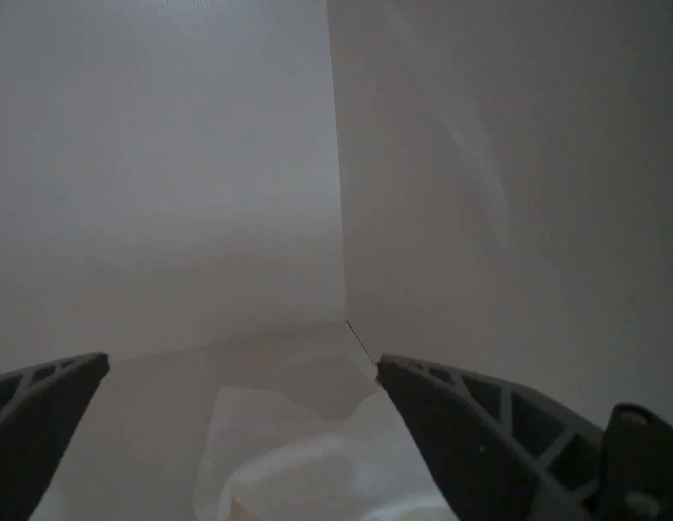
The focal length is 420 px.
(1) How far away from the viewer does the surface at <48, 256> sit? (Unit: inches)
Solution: The depth is 17 inches.
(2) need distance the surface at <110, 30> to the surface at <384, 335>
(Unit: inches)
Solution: Just about 17 inches.
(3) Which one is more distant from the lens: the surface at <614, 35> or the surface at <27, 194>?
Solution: The surface at <27, 194> is farther.
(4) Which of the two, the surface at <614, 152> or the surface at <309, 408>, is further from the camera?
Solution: The surface at <309, 408> is more distant.
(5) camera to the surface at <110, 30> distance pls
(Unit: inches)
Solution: 14 inches from the camera.
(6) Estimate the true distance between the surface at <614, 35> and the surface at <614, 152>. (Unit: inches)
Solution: Looks like 2 inches.
